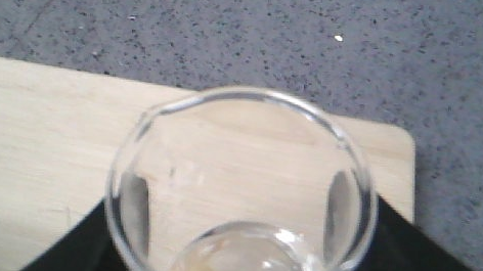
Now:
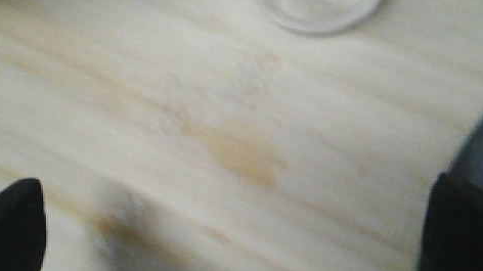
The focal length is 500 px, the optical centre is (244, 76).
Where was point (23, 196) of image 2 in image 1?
on the gripper
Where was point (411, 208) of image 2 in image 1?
out of view
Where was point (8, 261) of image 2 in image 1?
on the gripper
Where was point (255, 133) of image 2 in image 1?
out of view
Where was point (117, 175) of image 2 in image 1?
out of view
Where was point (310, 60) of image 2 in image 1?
out of view
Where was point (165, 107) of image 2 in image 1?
out of view
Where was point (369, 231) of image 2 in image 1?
out of view
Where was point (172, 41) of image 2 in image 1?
out of view
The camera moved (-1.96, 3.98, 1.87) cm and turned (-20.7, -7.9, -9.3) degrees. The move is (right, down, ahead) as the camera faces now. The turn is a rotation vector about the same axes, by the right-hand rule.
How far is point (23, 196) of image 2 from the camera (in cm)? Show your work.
Match in image 1: it moves with the camera, so can't triangulate
Depth by eye: about 10.0 cm
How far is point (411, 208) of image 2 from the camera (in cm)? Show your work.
Match in image 1: out of view, so can't triangulate
Depth by eye: about 14.2 cm
